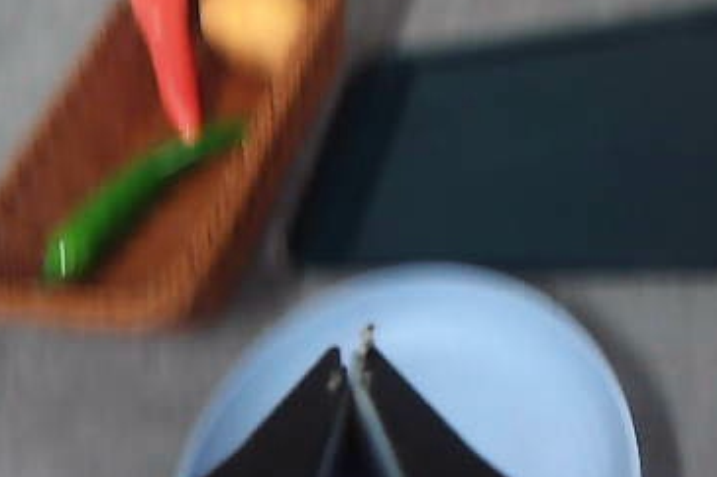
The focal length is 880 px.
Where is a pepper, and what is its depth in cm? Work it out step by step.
Location: (124, 197)
Edges: (43, 273), (218, 121)
Span in pixels = sqrt((218 - 43)^2 + (273 - 121)^2) = 232 px
True span ≈ 13.8 cm
Distance from the camera = focal length * true span / span in pixels = 880 * 13.8 / 232 = 52.3 cm
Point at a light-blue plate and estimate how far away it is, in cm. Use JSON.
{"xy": [517, 377], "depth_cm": 37.5}
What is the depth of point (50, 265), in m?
0.506
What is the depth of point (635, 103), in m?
0.430
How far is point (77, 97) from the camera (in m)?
0.571
